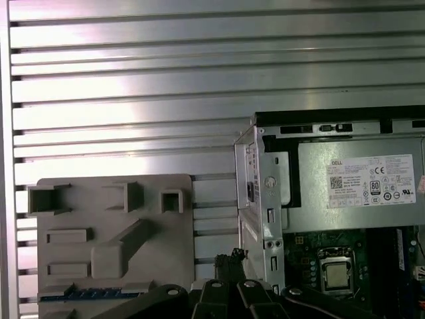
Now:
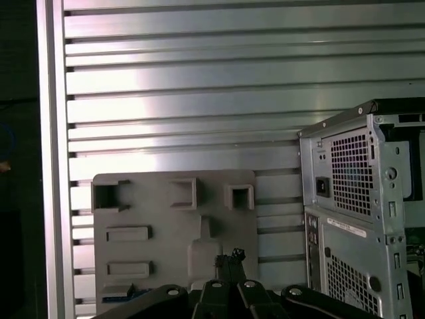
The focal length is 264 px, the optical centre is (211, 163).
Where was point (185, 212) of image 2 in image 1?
[123, 215]
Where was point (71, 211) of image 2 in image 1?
[16, 214]
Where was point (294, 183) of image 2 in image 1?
[231, 188]
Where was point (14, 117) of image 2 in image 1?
out of view
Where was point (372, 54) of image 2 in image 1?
[308, 63]
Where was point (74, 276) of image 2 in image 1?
[18, 276]
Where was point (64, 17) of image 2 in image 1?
[10, 28]
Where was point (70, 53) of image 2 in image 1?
[16, 62]
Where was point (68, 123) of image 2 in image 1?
[13, 130]
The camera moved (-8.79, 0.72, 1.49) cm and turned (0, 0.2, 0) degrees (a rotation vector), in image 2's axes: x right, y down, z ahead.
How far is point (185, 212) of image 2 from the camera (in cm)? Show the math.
Same point in image 1: (123, 215)
Lens distortion: small
Without the rotation = (123, 215) rotated by (0, -0.2, 0) degrees = (122, 215)
Parallax in x = 122 − 185 = -63 px
Pixels from centre = 122 − 211 = -89 px
Depth = (focal length × move right − pixels from centre × move ahead) ÷ parallax = (264 × (-8.79) − (-89) × 1.49) ÷ (-63) = (-2320.56 − (-132.61)) ÷ (-63) = -2187.95 ÷ (-63) = 34.7 cm
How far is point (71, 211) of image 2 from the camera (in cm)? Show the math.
Same point in image 1: (16, 214)
Lens distortion: small
Without the rotation = (16, 214) rotated by (0, -0.2, 0) degrees = (15, 214)
Parallax in x = 15 − 71 = -56 px
Pixels from centre = 15 − 211 = -196 px
Depth = (focal length × move right − pixels from centre × move ahead) ÷ parallax = (264 × (-8.79) − (-196) × 1.49) ÷ (-56) = (-2320.56 − (-292.04)) ÷ (-56) = -2028.52 ÷ (-56) = 36.2 cm
